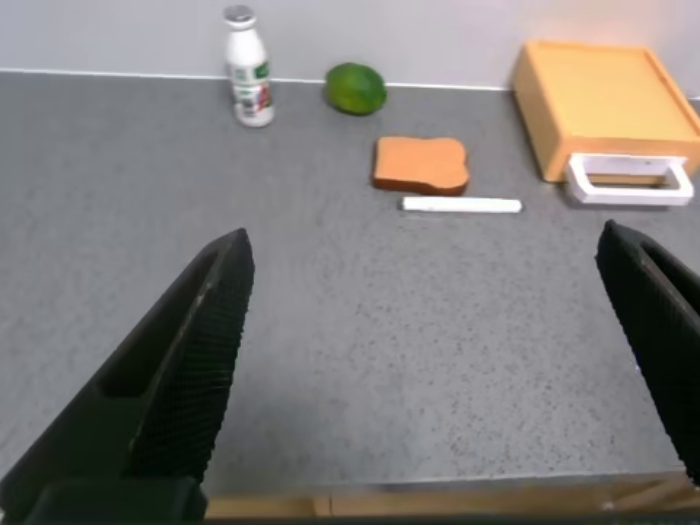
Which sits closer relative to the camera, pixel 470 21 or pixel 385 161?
pixel 385 161

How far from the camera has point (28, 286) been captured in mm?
492

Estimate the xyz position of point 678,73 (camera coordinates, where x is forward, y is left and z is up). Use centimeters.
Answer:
(68.4, -51.0, 29.3)

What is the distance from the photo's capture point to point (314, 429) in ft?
1.348

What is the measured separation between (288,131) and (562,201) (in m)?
0.371

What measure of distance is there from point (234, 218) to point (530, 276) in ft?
1.115

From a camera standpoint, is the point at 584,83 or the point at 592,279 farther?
the point at 584,83

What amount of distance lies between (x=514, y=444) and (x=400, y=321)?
6.05 inches

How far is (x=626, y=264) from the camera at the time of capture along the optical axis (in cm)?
10.1

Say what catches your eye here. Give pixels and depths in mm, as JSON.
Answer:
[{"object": "marker", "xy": [461, 206], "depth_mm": 552}]

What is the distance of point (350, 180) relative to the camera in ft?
1.932

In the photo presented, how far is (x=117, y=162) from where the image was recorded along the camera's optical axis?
599mm

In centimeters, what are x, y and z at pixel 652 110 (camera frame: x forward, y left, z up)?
(57.4, -39.1, 19.7)

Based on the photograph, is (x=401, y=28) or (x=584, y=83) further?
(x=401, y=28)

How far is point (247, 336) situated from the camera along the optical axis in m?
0.462

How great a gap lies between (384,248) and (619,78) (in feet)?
1.371

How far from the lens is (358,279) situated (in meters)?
0.503

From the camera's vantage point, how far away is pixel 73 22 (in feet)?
2.136
